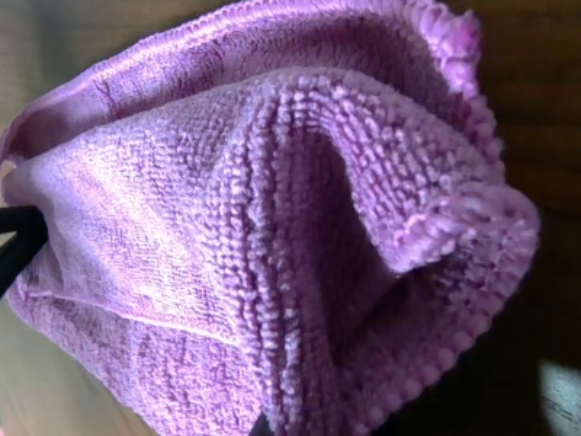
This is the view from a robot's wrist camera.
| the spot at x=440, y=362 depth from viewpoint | 6.8 cm |
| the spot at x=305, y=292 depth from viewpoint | 7.4 cm |
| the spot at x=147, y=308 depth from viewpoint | 15.4 cm |
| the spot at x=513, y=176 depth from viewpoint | 6.4 cm |
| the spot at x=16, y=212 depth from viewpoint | 23.7 cm |
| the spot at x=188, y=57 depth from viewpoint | 11.8 cm |
